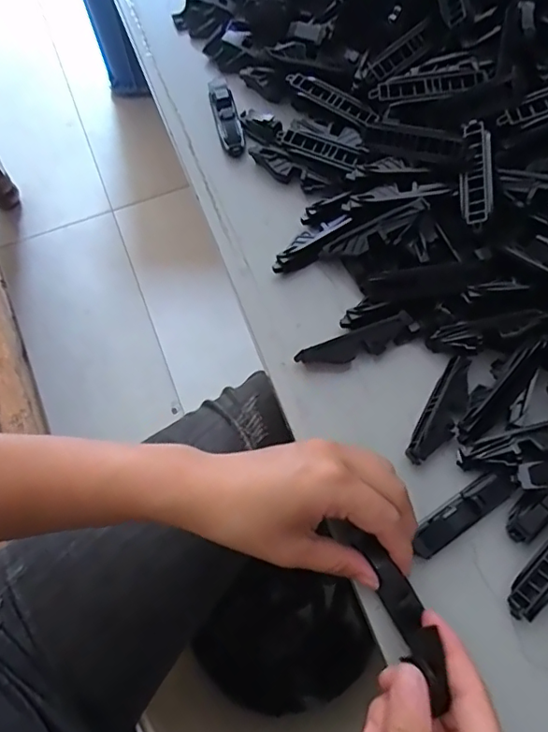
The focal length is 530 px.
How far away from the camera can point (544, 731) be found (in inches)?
11.55

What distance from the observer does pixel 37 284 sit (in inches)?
40.69

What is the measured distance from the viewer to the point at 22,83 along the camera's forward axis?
124.7cm

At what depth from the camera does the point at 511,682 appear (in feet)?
0.990

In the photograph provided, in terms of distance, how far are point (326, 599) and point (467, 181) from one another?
25.06 inches

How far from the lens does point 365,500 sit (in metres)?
0.274

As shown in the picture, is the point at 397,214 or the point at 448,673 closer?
the point at 448,673

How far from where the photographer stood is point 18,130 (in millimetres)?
1303

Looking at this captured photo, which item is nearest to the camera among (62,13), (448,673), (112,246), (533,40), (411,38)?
(448,673)

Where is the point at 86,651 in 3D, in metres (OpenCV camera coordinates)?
(-0.142, 0.216, 0.403)

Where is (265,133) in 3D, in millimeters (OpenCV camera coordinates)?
(-7, -185, 424)

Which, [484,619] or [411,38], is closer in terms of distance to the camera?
[484,619]

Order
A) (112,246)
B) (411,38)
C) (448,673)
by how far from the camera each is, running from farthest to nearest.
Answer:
(112,246) → (411,38) → (448,673)

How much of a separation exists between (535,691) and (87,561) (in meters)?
0.323

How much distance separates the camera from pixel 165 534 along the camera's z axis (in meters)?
0.429

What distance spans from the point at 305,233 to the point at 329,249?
0.077ft

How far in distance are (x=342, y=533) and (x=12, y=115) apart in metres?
1.351

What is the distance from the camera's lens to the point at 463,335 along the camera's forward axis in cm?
35.0

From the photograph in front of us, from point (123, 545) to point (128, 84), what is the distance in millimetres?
1126

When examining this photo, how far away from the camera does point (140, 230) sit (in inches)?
41.30

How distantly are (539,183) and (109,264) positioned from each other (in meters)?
0.855

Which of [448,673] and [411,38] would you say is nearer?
[448,673]

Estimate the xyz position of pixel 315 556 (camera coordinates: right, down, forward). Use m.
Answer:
(0.022, 0.102, 0.284)
